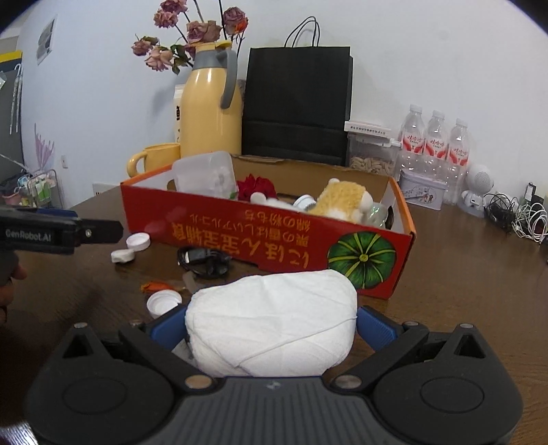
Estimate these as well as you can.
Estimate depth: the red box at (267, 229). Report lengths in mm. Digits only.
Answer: 227
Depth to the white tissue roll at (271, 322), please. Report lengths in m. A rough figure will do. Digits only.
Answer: 0.10
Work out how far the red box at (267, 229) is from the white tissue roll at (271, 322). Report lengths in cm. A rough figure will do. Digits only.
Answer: 13
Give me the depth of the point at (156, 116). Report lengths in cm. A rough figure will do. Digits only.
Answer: 79
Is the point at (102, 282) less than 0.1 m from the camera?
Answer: No
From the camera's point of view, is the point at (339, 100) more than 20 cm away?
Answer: Yes
